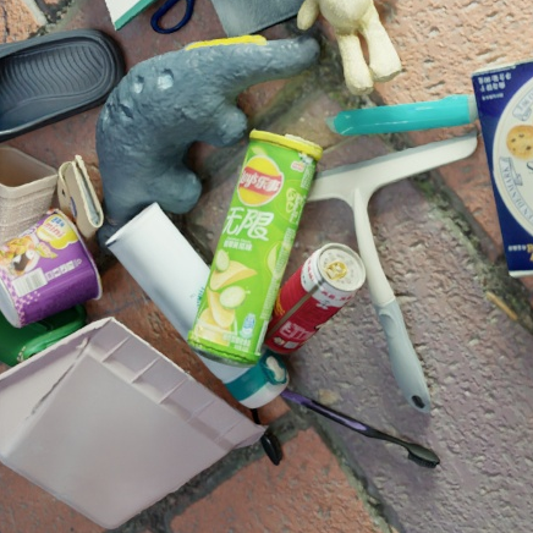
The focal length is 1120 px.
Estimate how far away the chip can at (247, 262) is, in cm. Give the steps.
Edges: (288, 135), (220, 361)
Physical span across the line of sight ≈ 22.4 cm
Span in the image = √((288 - 220)² + (361 - 135)²) = 236 px
Depth = focal length · physical span / span in the image = 1120 · 22.4 / 236 = 106.3 cm
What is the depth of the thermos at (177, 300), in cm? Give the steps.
Edges: (129, 220), (276, 399)
Physical span across the line of sight ≈ 23.1 cm
Span in the image = √((276 - 129)² + (399 - 220)²) = 232 px
Depth = focal length · physical span / span in the image = 1120 · 23.1 / 232 = 111.5 cm
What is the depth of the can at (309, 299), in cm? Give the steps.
Edges: (355, 252), (265, 342)
Physical span across the line of sight ≈ 12.1 cm
Span in the image = √((355 - 265)² + (342 - 252)²) = 127 px
Depth = focal length · physical span / span in the image = 1120 · 12.1 / 127 = 106.7 cm
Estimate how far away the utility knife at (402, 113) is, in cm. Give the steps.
Edges: (330, 128), (476, 107)
Physical span across the line of sight ≈ 13.6 cm
Span in the image = √((476 - 330)² + (128 - 107)²) = 148 px
Depth = focal length · physical span / span in the image = 1120 · 13.6 / 148 = 102.9 cm
